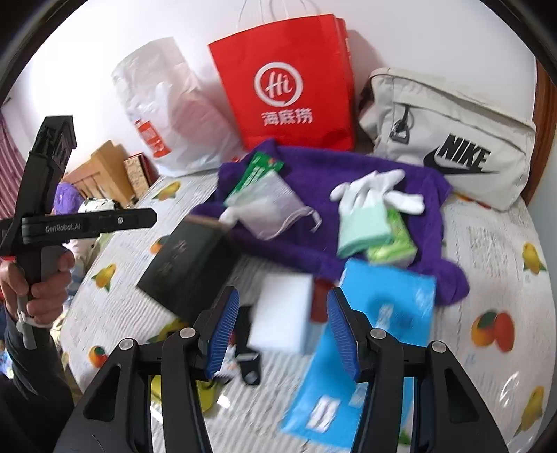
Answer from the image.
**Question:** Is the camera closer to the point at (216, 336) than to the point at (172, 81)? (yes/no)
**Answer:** yes

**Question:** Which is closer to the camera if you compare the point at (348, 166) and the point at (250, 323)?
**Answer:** point at (250, 323)

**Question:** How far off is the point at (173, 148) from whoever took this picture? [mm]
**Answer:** 374

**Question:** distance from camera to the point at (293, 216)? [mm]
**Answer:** 286

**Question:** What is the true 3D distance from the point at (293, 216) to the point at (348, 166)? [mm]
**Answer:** 141

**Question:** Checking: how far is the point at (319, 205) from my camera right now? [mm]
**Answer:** 309

